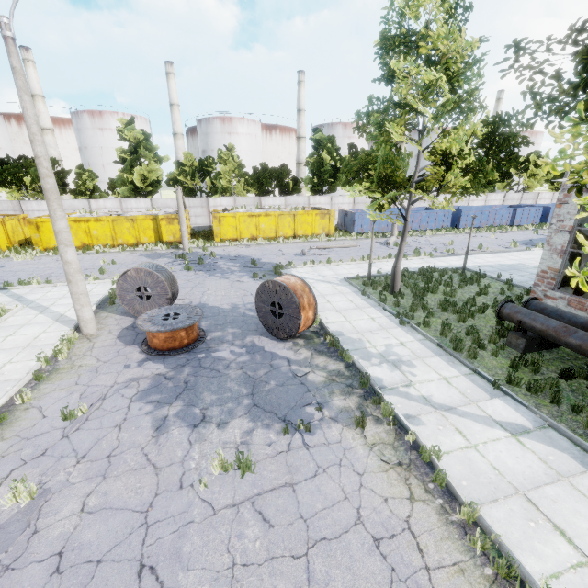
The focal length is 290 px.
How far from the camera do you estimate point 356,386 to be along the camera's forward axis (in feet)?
25.2

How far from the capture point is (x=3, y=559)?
4156mm

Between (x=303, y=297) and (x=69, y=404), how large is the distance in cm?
663

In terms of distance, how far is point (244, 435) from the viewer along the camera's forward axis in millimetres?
6172

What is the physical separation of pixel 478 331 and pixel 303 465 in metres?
7.77

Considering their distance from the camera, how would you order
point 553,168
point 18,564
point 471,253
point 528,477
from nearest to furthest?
point 553,168, point 18,564, point 528,477, point 471,253

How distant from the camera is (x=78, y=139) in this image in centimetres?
5309

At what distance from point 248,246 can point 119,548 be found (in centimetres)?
2195

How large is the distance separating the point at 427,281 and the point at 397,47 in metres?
10.1

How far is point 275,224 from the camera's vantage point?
27891mm

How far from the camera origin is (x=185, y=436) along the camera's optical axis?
243 inches

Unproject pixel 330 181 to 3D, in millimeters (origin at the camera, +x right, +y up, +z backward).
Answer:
(4768, 14786, -38625)

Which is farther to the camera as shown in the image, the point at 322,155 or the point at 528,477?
the point at 322,155

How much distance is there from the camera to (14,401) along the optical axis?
7227mm

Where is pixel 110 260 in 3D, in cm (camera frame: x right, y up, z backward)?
(-1303, 238, -2091)

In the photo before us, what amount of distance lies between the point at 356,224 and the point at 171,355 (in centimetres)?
2512

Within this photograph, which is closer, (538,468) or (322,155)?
(538,468)

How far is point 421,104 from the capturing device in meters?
10.6

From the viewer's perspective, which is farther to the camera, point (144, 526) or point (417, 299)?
point (417, 299)

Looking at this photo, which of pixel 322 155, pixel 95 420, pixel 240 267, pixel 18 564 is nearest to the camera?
pixel 18 564

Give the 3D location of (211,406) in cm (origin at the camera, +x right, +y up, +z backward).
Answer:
(-196, -268, -700)

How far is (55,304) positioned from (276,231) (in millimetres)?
18566

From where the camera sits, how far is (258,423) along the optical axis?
6.50 meters
